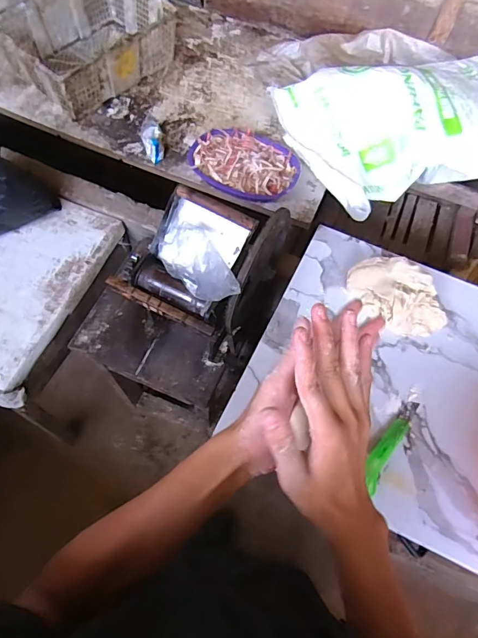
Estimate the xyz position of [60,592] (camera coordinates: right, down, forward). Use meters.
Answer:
(-0.145, 0.221, 0.350)

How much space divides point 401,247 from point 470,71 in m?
0.54

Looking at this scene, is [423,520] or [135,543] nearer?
[135,543]

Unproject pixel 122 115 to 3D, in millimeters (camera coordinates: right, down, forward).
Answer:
(-359, -630, 1306)

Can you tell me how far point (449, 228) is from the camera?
1405 millimetres

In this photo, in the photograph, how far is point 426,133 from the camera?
1114 mm

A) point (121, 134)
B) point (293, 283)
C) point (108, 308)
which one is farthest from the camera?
point (121, 134)

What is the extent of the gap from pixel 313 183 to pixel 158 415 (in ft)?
2.84

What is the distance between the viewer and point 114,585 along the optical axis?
358 mm

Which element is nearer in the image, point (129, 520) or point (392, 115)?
point (129, 520)

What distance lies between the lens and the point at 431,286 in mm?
804

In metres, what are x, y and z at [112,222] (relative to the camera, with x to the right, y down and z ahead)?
(-0.348, -0.267, 1.168)

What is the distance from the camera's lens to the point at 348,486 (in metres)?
0.34

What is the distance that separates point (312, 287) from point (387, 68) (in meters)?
0.75

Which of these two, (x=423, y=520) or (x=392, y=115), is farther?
(x=392, y=115)

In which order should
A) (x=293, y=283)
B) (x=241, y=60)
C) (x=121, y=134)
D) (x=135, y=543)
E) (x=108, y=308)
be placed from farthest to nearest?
(x=241, y=60) → (x=121, y=134) → (x=108, y=308) → (x=293, y=283) → (x=135, y=543)

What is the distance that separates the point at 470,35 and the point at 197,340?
138.1 cm

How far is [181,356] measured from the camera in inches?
39.07

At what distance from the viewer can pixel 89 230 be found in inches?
45.05

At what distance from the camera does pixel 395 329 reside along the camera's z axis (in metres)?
0.79

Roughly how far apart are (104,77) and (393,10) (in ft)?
3.25

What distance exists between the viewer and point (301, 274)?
850 mm

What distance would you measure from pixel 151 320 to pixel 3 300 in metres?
0.37
